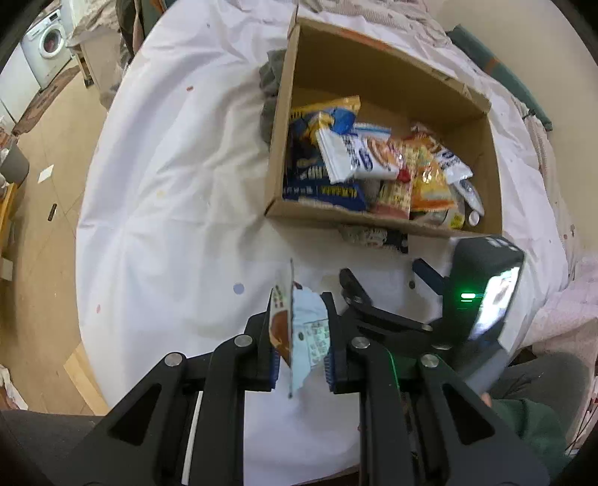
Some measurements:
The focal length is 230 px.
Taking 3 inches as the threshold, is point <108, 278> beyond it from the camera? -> yes
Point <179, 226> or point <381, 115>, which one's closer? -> Pretty sure it's point <179, 226>.
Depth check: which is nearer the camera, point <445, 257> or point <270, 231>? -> Going with point <270, 231>.
